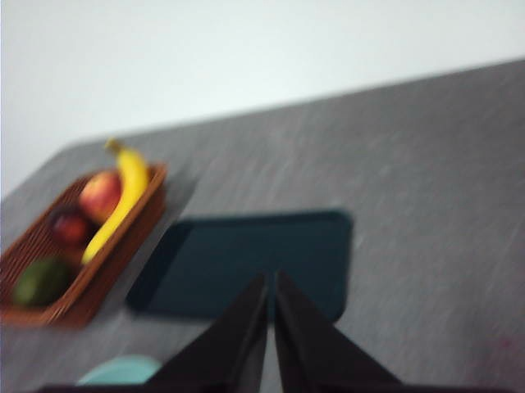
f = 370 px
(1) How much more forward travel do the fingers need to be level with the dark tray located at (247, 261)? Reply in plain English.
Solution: Moving straight along its axis, the tool tip reaches the level of the dark tray located at (247, 261) after 28.4 cm.
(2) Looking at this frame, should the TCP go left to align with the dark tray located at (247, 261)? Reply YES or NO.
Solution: YES.
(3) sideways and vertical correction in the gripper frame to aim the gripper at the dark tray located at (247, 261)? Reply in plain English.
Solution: In the gripper's frame, pointing the fingers straight at the dark tray located at (247, 261) calls for a shift of 2.7 cm left and 16.5 cm down.
